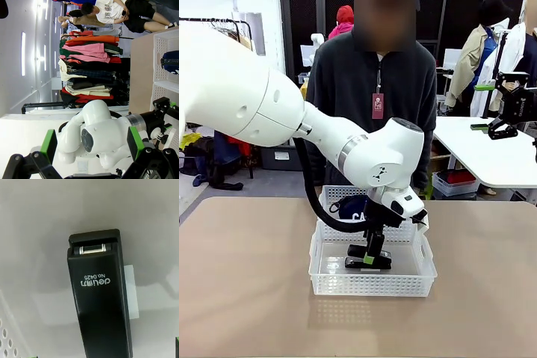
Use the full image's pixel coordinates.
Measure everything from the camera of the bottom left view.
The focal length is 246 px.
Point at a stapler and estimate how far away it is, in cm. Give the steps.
Pixel: (102, 318)
Endpoints: (78, 319), (128, 313)
Span in pixels = √((128 − 78)² + (319 − 313)²) = 50 px
Actual span ≈ 2.9 cm
Distance from the camera = focal length × actual span ÷ span in pixels = 246 × 2.9 ÷ 50 = 14.3 cm
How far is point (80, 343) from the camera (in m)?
0.21
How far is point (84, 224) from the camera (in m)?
0.15
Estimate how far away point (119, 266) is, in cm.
13.0
